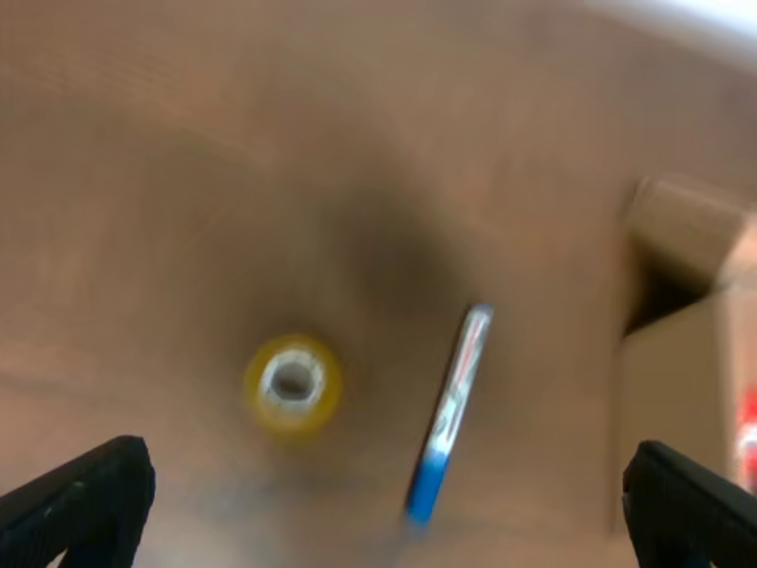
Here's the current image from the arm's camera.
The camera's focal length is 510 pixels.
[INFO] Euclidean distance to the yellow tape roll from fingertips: 22.5cm
